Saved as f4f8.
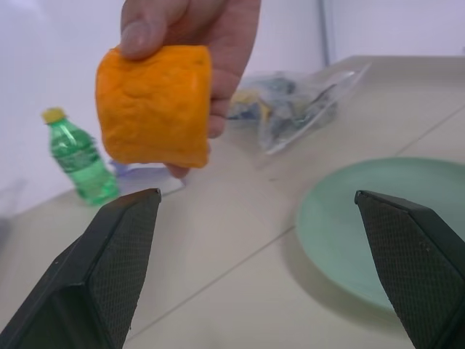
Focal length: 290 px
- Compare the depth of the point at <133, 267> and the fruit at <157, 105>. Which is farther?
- the fruit at <157, 105>
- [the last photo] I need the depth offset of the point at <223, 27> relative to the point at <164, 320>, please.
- roughly -0.078 meters
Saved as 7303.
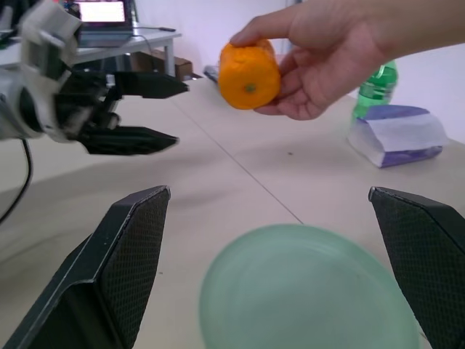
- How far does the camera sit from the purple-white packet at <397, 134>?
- roughly 0.477 meters
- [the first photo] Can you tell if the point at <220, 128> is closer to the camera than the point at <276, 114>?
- yes
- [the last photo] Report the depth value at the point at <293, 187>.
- roughly 0.442 meters
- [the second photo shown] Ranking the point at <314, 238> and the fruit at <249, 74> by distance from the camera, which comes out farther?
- the point at <314, 238>
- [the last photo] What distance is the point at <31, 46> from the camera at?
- roughly 0.204 meters
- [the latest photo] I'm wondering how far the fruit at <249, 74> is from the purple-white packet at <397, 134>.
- roughly 0.345 meters
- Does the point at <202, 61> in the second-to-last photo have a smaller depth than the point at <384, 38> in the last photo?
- yes
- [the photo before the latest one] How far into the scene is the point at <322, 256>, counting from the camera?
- roughly 0.253 meters
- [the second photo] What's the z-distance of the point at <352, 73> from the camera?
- roughly 0.223 meters
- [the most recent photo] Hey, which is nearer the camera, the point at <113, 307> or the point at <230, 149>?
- the point at <113, 307>
